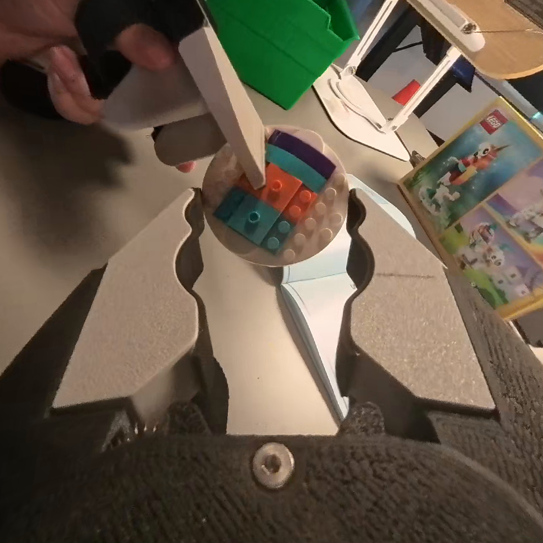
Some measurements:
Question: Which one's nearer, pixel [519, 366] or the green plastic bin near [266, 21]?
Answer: Measured from the camera, the closer of pixel [519, 366] and the green plastic bin near [266, 21] is pixel [519, 366].

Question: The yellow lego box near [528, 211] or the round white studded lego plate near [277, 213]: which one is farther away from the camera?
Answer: From the camera's viewpoint, the farther of the yellow lego box near [528, 211] and the round white studded lego plate near [277, 213] is the yellow lego box.

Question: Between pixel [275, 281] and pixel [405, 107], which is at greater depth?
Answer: Of pixel [275, 281] and pixel [405, 107], the one sitting further away is pixel [405, 107].

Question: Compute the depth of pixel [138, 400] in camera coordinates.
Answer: The distance from the camera to pixel [138, 400] is 6.7 cm.

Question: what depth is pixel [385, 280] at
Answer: The camera is separated from pixel [385, 280] by 8.9 cm.

